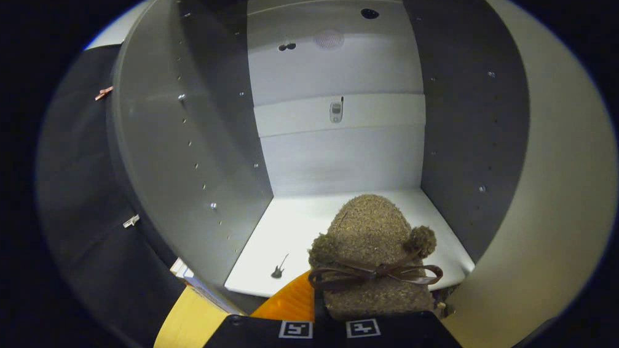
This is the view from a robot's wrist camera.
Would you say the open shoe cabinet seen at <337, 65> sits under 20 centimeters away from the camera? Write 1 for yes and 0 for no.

0

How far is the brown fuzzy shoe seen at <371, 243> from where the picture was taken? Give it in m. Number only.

0.11

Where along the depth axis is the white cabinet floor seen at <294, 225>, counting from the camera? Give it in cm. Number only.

34

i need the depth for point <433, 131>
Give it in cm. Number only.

31

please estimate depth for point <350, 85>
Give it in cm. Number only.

34

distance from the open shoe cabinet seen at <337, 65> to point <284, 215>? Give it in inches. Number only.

14

